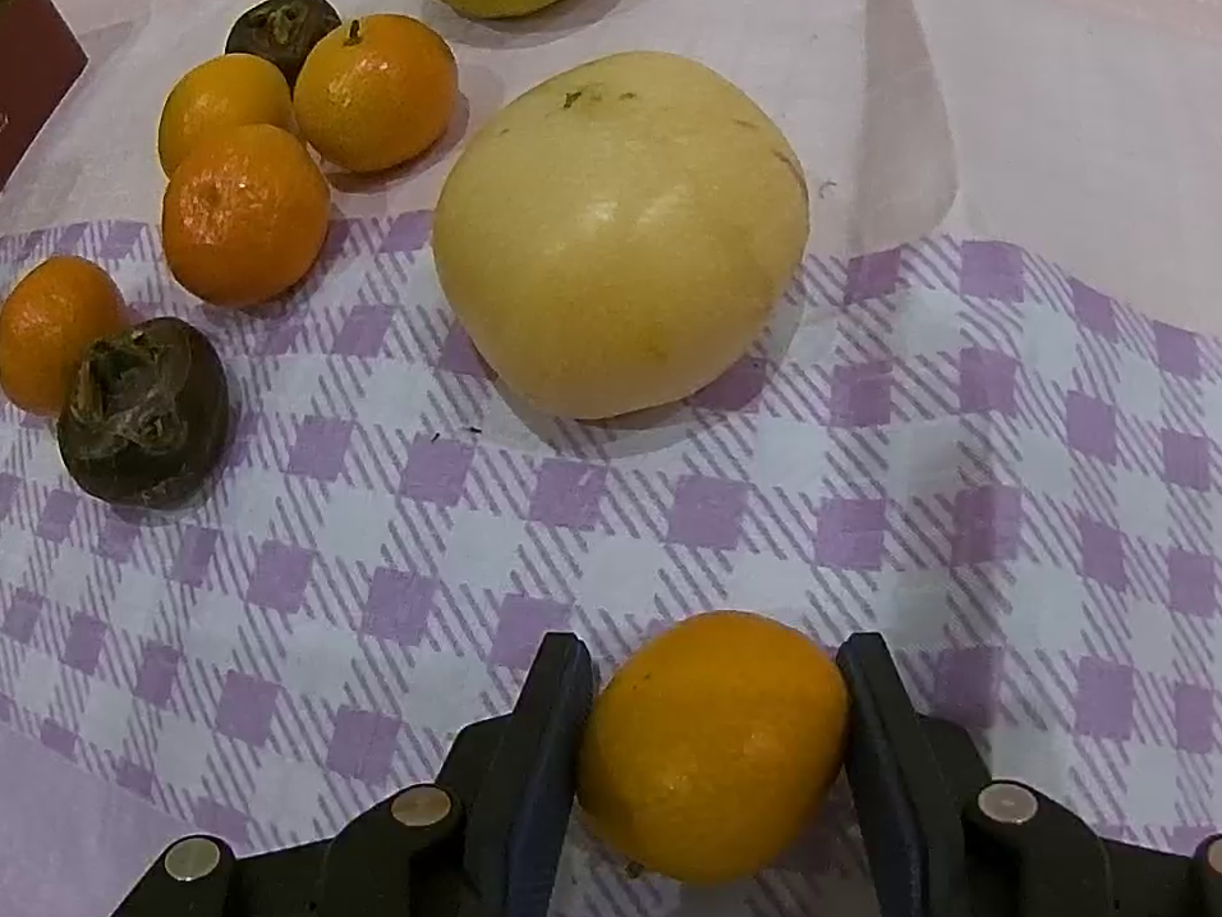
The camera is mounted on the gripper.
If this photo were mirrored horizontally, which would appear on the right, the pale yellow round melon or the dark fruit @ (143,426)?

the dark fruit

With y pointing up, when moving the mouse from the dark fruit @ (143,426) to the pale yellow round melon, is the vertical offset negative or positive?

positive

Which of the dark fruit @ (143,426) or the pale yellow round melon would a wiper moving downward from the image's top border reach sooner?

the pale yellow round melon

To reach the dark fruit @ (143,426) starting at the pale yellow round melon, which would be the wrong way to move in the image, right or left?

right

